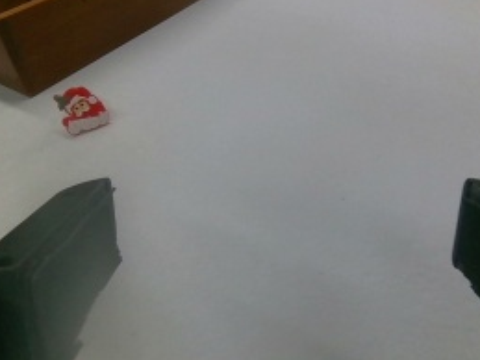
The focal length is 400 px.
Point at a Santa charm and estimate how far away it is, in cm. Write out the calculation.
Position in the image: (80, 104)
Opposite edges: (70, 88), (90, 128)
Apparent size = √((90 - 70)² + (128 - 88)²) = 45 px
Real size ≈ 2.4 cm
Depth = focal length · real size / apparent size = 400 · 2.4 / 45 = 21.3 cm
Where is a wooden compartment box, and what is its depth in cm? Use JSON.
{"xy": [21, 12], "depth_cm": 23.2}
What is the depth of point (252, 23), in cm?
32.0
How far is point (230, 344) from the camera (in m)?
0.14
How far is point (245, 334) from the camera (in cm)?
14.0
